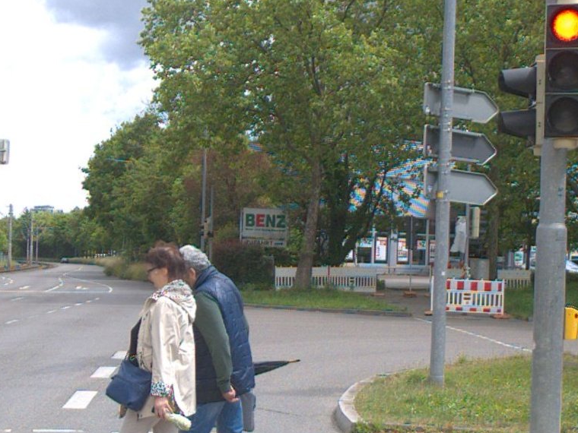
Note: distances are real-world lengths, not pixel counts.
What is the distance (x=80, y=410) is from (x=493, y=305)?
97.7ft

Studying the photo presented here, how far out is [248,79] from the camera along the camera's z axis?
44.7m

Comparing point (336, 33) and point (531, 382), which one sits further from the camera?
point (336, 33)

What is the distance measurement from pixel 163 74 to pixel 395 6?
9.48 metres

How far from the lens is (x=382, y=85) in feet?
130

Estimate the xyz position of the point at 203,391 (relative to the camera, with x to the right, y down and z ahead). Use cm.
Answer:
(-49, 96, 700)

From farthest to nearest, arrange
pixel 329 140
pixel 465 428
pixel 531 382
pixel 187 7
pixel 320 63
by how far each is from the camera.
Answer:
pixel 329 140
pixel 320 63
pixel 187 7
pixel 531 382
pixel 465 428

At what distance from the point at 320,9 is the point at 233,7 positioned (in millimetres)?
6432

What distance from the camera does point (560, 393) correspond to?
1387 centimetres

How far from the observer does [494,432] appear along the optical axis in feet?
36.1

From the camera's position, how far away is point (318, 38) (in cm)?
4267

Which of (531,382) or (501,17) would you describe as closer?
(531,382)

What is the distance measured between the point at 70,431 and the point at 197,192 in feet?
160

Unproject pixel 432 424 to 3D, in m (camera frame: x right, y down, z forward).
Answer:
(1.28, 1.78, 11.07)

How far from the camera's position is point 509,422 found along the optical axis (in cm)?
1138

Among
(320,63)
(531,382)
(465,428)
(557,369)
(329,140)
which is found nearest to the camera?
(465,428)

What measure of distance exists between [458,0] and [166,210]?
168ft

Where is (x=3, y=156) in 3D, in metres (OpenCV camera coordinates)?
(-12.24, -2.49, 52.20)

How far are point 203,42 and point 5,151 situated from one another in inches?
552

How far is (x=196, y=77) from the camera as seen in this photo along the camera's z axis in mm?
41424

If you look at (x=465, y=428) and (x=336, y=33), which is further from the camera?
(x=336, y=33)

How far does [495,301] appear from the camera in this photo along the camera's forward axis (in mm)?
41322

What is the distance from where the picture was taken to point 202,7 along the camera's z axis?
44.1 meters
